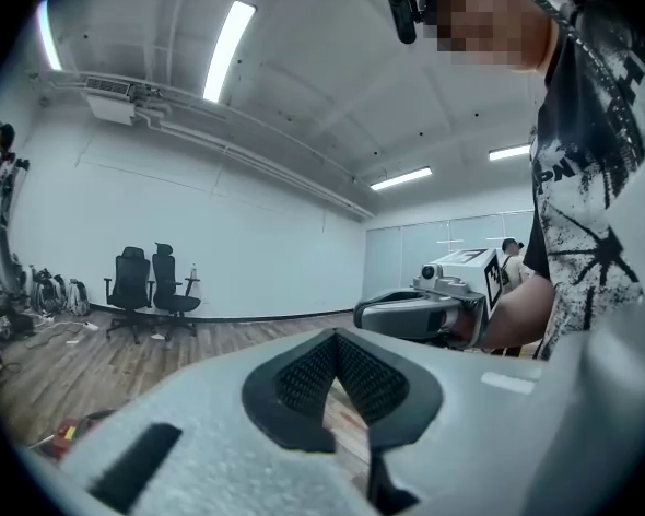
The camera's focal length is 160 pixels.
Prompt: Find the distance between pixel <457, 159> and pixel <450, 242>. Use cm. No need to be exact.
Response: roughly 176 cm

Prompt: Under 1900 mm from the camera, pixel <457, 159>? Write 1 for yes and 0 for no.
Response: 0

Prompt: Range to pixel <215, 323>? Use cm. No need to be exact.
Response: Maybe 240 cm.

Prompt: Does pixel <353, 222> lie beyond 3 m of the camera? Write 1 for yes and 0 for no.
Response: 1

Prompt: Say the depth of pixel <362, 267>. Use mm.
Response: Somewhere near 4566 mm.

